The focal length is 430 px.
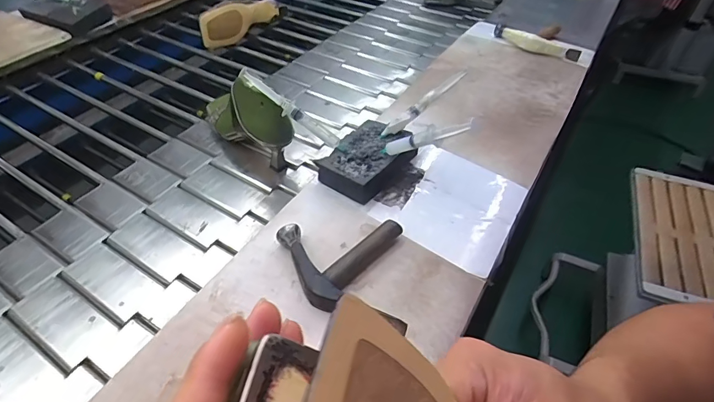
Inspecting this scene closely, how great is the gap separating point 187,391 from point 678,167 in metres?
2.184

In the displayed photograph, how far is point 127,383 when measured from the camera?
0.371 meters

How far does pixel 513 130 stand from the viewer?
660 mm

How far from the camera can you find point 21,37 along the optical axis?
868 millimetres

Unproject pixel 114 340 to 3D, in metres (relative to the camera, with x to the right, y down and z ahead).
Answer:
(-0.266, 0.152, 0.460)

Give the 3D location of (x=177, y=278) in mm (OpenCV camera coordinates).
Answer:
(-222, 96, 519)

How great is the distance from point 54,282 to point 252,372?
487mm

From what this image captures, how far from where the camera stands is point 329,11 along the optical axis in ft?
3.683

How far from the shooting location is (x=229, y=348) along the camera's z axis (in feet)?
0.479

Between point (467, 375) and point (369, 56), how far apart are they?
84.5 cm

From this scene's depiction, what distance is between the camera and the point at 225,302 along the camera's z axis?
1.404 feet

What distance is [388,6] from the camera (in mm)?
1142

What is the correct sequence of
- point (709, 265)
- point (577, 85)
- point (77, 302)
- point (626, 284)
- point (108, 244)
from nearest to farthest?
point (77, 302)
point (108, 244)
point (577, 85)
point (709, 265)
point (626, 284)

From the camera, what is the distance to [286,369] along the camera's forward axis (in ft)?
0.528

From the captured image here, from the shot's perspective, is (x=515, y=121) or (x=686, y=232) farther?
(x=686, y=232)

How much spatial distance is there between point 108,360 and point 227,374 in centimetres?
38.6

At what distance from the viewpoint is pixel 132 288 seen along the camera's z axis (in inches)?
19.84

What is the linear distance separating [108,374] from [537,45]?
87.0 cm

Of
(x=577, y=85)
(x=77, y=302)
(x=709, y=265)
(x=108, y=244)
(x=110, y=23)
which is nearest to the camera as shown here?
(x=77, y=302)

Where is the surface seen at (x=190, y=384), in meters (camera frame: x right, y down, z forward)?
(-0.054, 0.060, 0.138)

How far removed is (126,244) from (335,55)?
608 millimetres

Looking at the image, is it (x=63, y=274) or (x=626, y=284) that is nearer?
(x=63, y=274)
